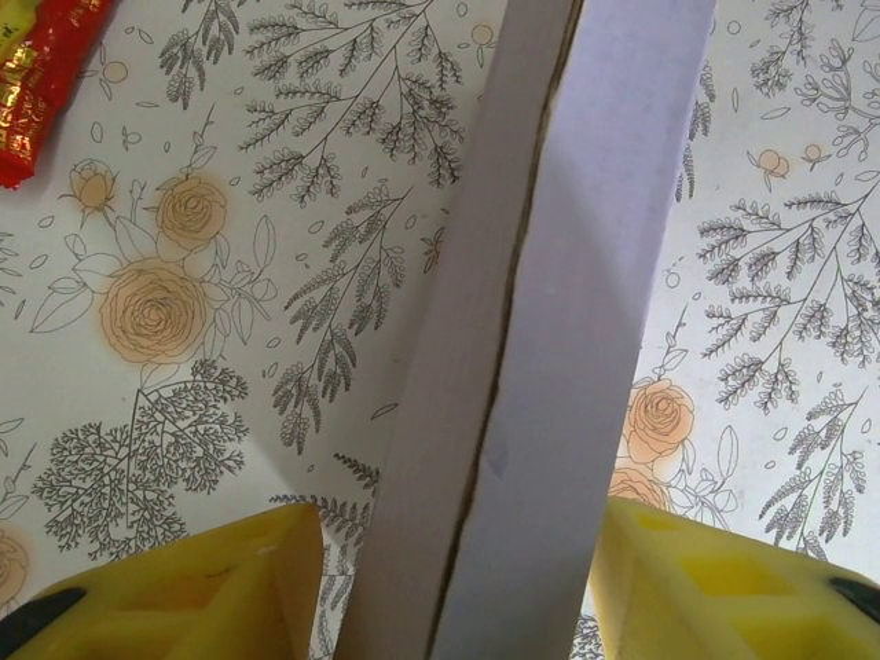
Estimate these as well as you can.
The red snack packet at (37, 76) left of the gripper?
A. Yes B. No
A

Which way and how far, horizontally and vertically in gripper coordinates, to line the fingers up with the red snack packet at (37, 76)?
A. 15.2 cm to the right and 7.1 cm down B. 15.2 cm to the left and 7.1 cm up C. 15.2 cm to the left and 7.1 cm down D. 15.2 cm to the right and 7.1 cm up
B

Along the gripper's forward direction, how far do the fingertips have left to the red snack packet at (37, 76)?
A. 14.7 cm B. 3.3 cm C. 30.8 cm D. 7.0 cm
A

